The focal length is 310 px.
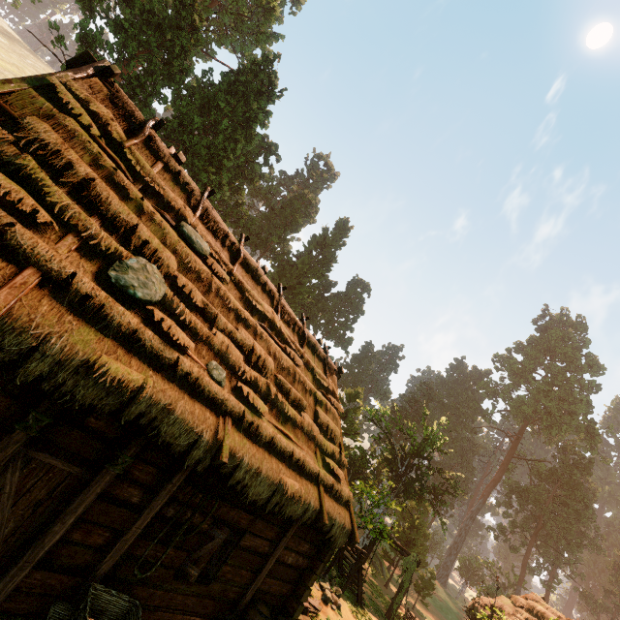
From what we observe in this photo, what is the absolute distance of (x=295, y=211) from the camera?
4738 cm

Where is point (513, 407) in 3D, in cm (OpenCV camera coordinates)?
(3308, 1579, 5028)

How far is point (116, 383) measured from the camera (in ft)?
14.4

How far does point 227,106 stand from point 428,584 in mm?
50149

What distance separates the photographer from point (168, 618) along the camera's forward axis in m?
6.27

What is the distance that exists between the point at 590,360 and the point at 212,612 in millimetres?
69217

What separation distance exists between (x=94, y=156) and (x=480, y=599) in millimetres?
29543

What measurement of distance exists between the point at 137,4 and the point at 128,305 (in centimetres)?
3066

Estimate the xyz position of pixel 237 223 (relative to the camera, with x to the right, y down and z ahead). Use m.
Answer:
(-9.45, -11.35, 40.59)

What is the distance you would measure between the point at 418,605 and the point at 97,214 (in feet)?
137

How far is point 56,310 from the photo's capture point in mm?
4145

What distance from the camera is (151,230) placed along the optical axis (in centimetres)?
638

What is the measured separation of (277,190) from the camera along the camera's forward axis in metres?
55.4

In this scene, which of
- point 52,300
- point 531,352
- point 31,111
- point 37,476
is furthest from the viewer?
point 531,352

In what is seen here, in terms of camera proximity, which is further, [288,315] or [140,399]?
[288,315]

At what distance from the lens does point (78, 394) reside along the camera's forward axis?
14.0ft

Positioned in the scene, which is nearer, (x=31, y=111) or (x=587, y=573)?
(x=31, y=111)

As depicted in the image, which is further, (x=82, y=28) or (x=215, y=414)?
(x=82, y=28)

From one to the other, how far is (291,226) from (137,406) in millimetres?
46273

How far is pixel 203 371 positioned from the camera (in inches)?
243

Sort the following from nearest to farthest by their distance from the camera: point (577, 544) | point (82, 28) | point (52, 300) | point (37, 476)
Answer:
point (52, 300) < point (37, 476) < point (82, 28) < point (577, 544)

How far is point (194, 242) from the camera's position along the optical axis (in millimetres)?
7344

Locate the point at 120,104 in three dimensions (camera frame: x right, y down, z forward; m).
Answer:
(-4.28, -4.66, 7.01)
